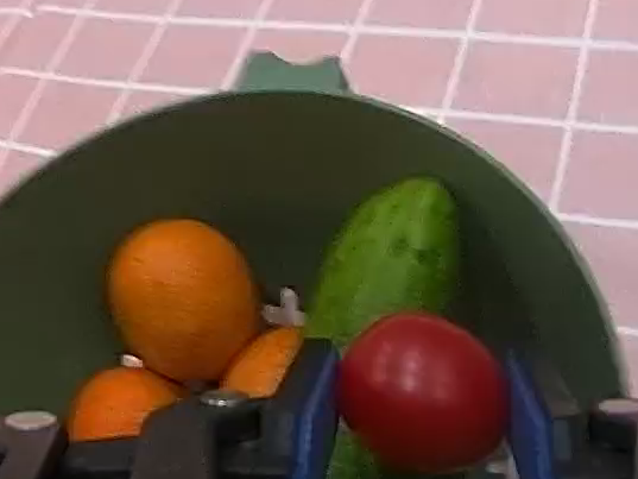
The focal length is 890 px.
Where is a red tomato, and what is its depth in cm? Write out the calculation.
Location: (421, 390)
Edges: (362, 333), (485, 456)
Span in the image = sqrt((485 - 362)^2 + (456 - 333)^2) = 174 px
Real span ≈ 2.7 cm
Distance = focal length * real span / span in the image = 890 * 2.7 / 174 = 13.8 cm
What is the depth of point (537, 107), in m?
0.321
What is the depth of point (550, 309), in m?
0.206
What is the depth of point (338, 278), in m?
0.211
